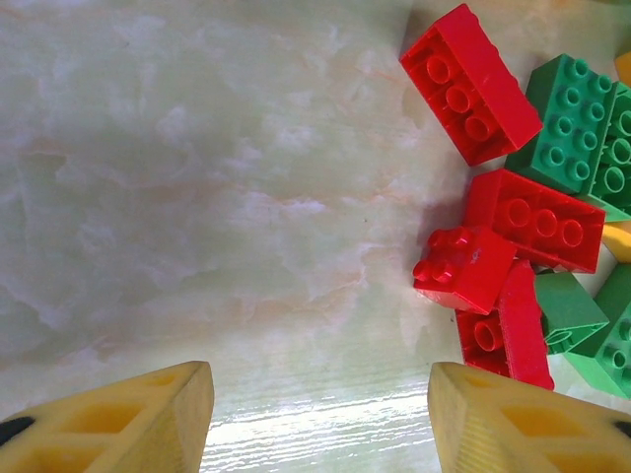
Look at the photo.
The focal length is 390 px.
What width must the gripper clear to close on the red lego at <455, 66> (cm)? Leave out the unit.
3.6

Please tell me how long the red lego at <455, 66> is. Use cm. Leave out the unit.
6.3

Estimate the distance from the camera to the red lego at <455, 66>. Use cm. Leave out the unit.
16.7

